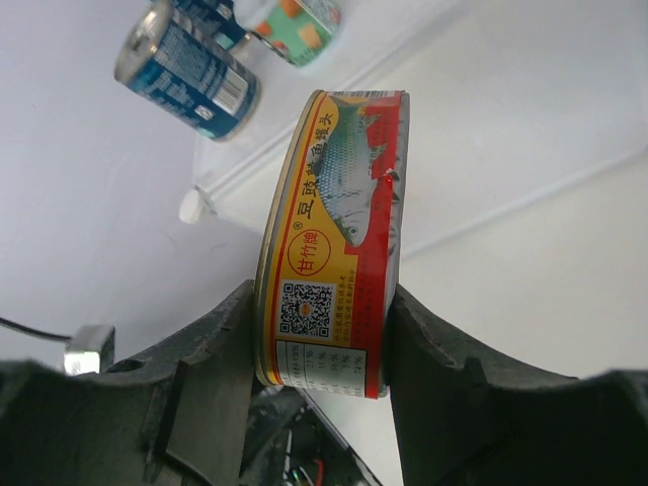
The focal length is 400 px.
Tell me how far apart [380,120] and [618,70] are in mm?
279

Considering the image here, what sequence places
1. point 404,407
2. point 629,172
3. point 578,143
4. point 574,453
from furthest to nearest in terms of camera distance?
point 629,172 → point 578,143 → point 404,407 → point 574,453

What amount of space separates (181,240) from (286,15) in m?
0.464

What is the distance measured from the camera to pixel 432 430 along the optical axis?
0.076 m

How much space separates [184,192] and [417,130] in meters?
0.433

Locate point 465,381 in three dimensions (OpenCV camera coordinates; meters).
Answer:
(0.021, 0.021, 0.060)

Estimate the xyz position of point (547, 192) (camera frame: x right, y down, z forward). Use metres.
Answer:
(0.266, -0.060, 0.474)

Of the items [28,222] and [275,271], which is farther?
[28,222]

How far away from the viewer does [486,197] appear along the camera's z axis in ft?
1.528

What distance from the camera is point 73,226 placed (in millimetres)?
574

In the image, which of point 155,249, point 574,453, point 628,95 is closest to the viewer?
point 574,453

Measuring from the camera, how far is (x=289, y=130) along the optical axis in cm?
34.3

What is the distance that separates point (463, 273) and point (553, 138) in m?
0.206

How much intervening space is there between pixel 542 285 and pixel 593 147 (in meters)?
0.158

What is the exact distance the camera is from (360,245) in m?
0.126

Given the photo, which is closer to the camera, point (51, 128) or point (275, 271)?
point (275, 271)

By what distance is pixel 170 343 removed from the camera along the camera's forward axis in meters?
0.089

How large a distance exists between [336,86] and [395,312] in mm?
247

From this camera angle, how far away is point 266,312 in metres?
0.125

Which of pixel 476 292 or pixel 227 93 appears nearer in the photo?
pixel 227 93

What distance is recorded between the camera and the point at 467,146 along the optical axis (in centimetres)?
37.6

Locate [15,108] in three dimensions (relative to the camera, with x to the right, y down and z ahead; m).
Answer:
(-0.384, -0.165, 0.483)

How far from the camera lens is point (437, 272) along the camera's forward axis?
0.549 metres
